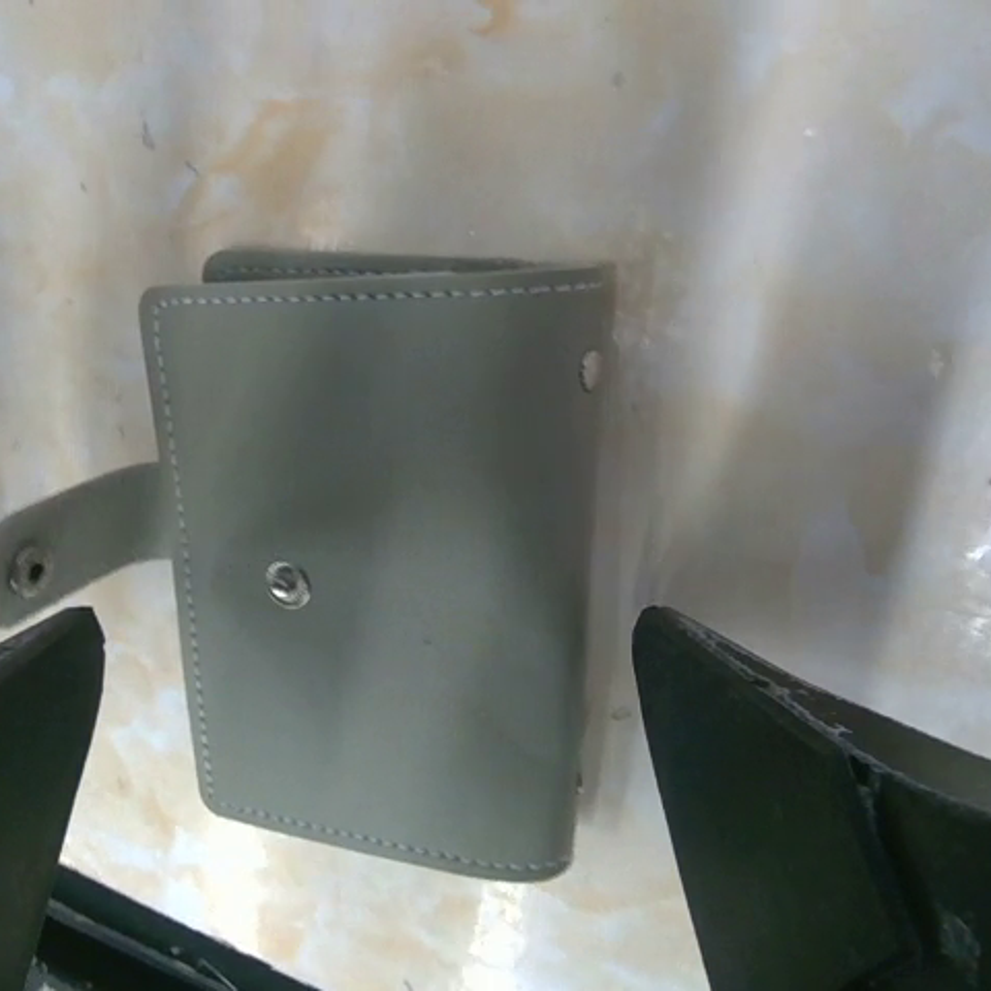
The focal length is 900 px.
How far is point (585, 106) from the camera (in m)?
0.138
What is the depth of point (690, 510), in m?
0.147
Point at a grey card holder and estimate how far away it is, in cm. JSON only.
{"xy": [362, 496], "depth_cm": 14.7}
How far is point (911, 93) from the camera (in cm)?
12.2
